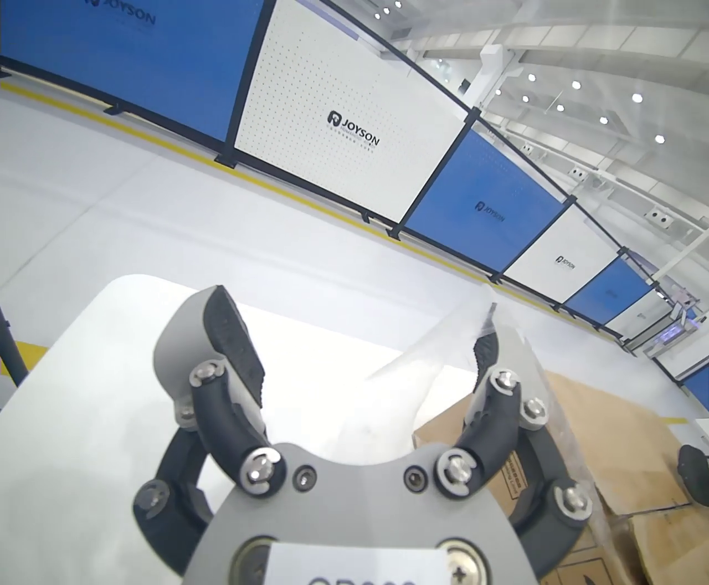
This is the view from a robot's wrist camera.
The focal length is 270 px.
depth at the point at (313, 331): 0.354 m.
distant one of the point at (182, 276), the point at (105, 400): The point at (182, 276).
more distant of the point at (415, 131) / the point at (567, 196): The point at (567, 196).
closest to lens, the point at (301, 225) or the point at (71, 296): The point at (71, 296).
